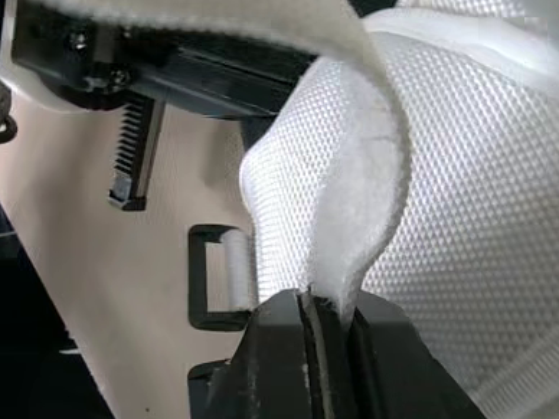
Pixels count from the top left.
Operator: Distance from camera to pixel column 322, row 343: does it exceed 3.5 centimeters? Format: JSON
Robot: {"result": true}
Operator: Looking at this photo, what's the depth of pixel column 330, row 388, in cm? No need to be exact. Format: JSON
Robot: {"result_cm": 7}
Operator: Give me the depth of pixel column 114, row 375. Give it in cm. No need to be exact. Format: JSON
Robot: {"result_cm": 27}
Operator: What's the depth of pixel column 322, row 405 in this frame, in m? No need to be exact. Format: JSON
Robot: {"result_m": 0.06}
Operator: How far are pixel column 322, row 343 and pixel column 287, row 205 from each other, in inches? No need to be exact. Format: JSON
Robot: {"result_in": 2}
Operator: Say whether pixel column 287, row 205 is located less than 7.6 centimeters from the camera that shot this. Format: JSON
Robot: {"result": false}
